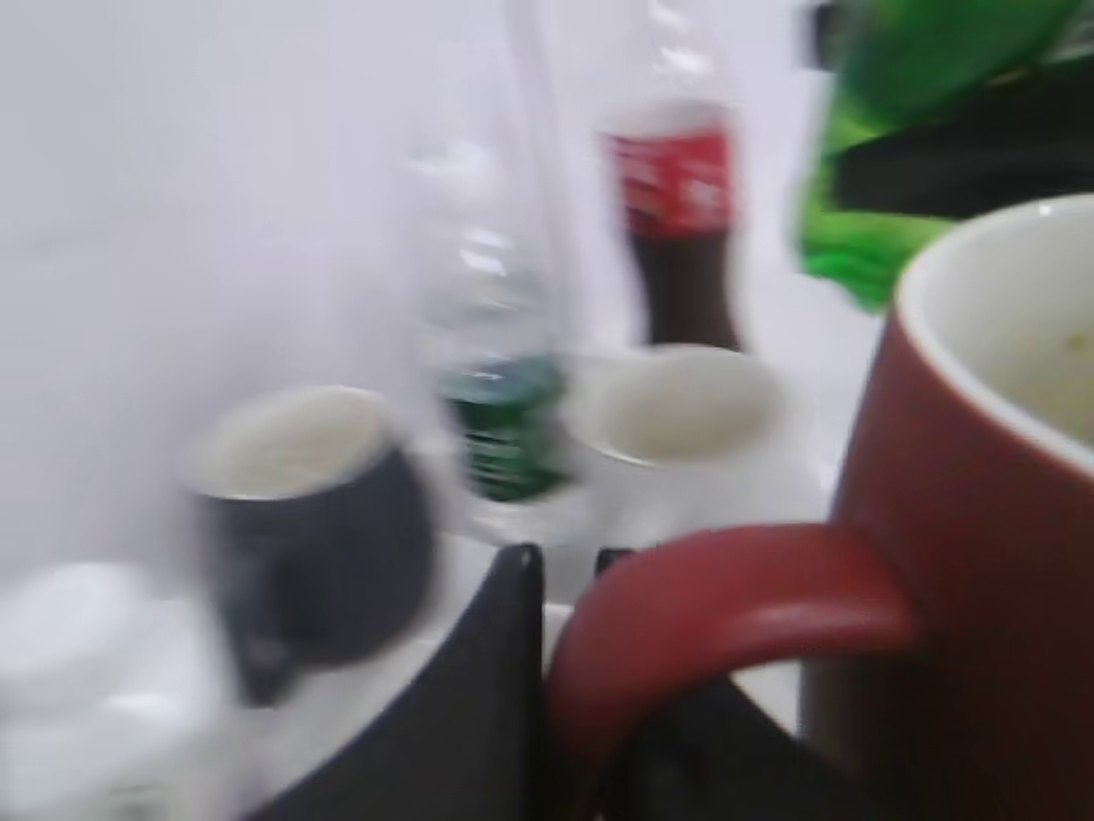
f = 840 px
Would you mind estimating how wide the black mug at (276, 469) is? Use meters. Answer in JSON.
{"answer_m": 0.083}

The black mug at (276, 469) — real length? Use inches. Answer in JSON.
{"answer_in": 4.6}

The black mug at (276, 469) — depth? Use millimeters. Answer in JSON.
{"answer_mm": 357}

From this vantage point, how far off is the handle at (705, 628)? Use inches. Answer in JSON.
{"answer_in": 2.7}

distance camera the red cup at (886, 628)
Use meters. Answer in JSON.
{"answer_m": 0.070}

